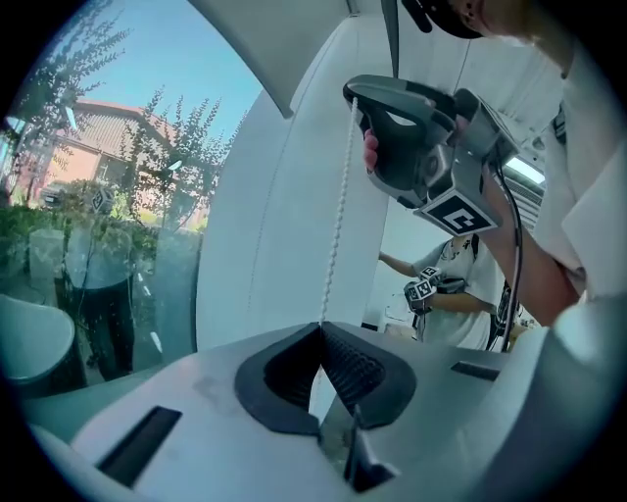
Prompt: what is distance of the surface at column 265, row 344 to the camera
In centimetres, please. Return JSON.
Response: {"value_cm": 6.9}

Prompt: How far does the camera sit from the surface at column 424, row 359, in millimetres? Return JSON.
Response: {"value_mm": 49}

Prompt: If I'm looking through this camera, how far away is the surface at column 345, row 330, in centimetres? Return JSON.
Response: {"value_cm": 8.4}

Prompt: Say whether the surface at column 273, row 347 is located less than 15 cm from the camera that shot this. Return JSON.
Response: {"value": true}

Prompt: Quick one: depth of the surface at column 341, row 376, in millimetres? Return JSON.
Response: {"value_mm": 73}

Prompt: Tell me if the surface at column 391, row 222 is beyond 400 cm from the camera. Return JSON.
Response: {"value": false}

